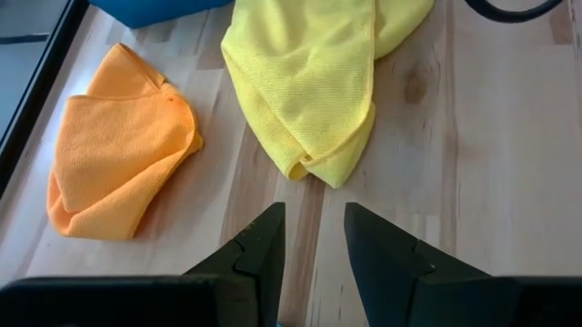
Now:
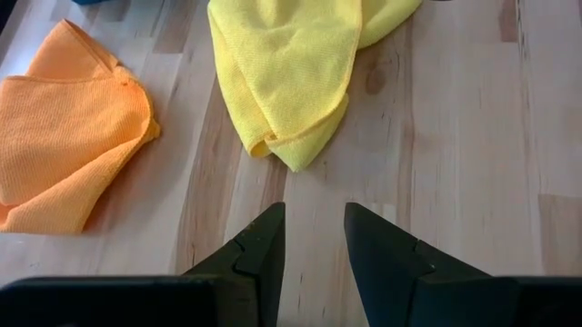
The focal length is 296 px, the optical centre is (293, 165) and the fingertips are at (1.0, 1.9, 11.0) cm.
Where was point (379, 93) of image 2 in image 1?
[420, 101]
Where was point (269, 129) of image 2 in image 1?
[302, 150]
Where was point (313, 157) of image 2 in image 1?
[351, 170]
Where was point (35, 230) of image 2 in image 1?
[93, 235]
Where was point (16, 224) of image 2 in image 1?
[77, 229]
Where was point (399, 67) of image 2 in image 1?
[440, 75]
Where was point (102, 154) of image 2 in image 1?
[151, 165]
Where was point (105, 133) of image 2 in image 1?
[154, 145]
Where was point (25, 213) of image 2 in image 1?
[85, 219]
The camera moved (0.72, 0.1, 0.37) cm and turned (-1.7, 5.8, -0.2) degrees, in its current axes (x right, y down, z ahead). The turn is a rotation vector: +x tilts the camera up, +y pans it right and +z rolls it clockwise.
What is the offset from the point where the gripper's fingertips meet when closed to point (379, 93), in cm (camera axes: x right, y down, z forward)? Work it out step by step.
In image 1: (420, 101)
Lens distortion: small
Corrected for the turn = (420, 101) rotated by (1.7, -5.8, 0.2) degrees = (387, 95)
Parallax in x = 387 - 379 = 8 px, too small to triangulate
Depth ≈ 24.8 cm
Right of the camera ≈ 7.3 cm
Down from the camera ≈ -6.2 cm
Offset = (right, down, depth) - fingertips = (7.3, -6.2, 24.8) - (1.0, 1.9, 11.0) = (6.3, -8.1, 13.8) cm
If I closed now, would that point be between the fingertips? no
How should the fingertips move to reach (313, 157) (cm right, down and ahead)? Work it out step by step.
In image 1: (351, 170)
Lens distortion: small
Corrected for the turn = (351, 170) rotated by (1.7, -5.8, 0.2) degrees = (320, 161)
Parallax in x = 320 - 313 = 7 px, too small to triangulate
Depth ≈ 22.9 cm
Right of the camera = (x - centre x) · depth / focal length = (313 - 293) · 22.9 / 296 = 1.5 cm
Down from the camera = (y - centre y) · depth / focal length = (157 - 165) · 22.9 / 296 = -0.6 cm
Offset = (right, down, depth) - fingertips = (1.5, -0.6, 22.9) - (1.0, 1.9, 11.0) = (0.5, -2.5, 11.9) cm
If I closed now, would that point be between the fingertips? no
